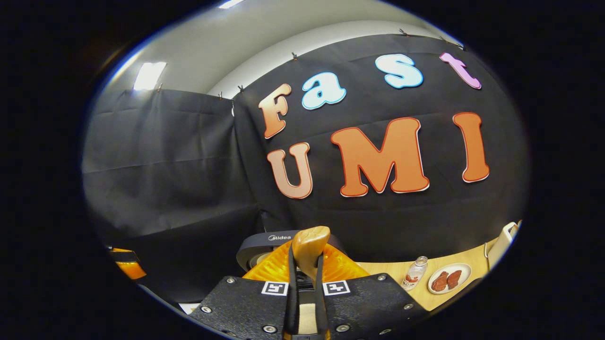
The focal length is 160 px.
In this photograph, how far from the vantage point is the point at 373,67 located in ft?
1.537

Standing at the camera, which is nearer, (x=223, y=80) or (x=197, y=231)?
(x=197, y=231)

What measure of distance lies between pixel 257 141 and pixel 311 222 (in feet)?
2.187

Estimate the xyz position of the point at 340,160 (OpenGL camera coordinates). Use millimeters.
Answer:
(152, 59, -628)

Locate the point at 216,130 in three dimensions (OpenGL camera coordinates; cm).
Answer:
(-61.1, 33.8, -88.6)

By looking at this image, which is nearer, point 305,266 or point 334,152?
point 305,266

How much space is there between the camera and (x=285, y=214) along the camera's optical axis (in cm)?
95.3

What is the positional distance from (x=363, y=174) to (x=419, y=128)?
313 millimetres

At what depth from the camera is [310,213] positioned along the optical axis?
788mm

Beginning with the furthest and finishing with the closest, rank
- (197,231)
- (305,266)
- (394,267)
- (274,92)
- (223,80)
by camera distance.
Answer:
(223,80) > (274,92) > (197,231) > (394,267) > (305,266)

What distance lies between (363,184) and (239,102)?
3.615 feet

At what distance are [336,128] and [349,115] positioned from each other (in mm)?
86

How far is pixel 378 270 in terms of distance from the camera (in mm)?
463

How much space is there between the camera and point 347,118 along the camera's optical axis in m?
0.587

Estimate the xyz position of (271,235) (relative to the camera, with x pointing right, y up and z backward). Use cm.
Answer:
(-6.3, -13.5, -25.9)

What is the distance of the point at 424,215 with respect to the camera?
1.431 ft

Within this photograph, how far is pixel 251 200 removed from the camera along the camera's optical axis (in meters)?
0.964

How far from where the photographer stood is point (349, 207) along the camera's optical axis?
631 millimetres

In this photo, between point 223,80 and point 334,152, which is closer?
point 334,152

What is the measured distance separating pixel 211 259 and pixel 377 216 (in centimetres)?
92.8

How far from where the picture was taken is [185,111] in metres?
0.687

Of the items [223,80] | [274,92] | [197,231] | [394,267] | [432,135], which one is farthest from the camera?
[223,80]

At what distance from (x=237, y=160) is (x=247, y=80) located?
0.772m
